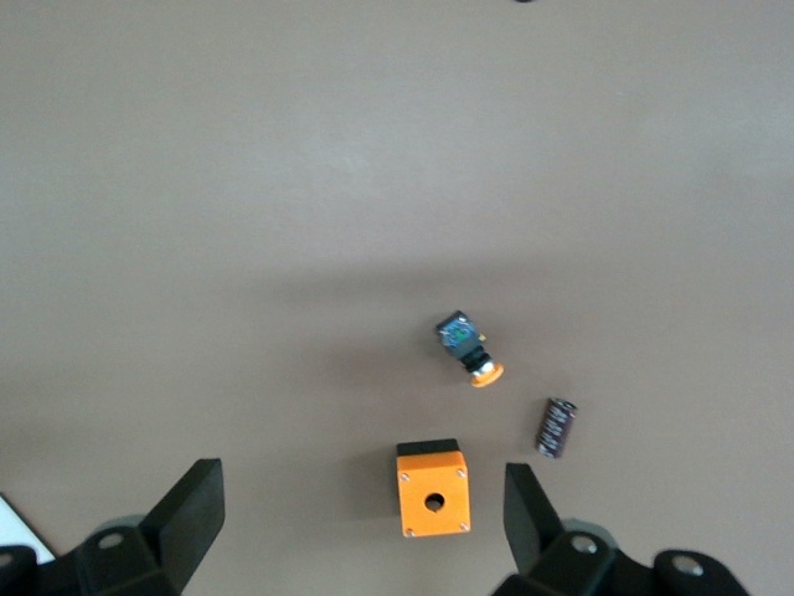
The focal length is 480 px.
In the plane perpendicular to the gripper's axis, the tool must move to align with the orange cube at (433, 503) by 0.050 meters to the right and 0.197 meters down.
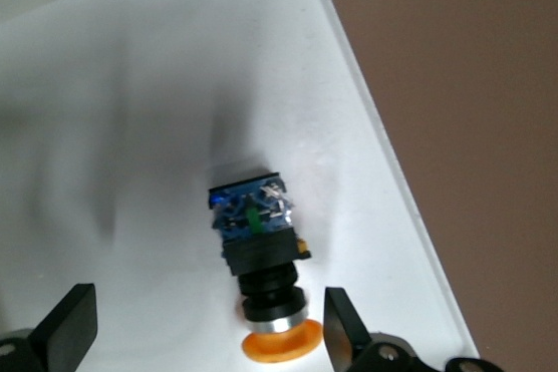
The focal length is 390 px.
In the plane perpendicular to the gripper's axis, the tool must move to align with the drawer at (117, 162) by 0.051 meters to the left and 0.051 meters up.
